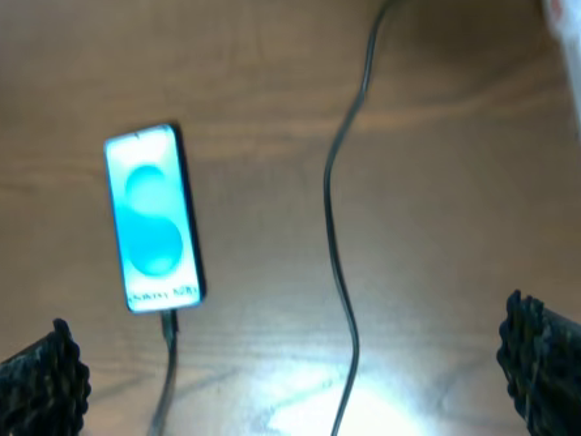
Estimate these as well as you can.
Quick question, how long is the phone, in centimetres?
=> 15.8 cm.
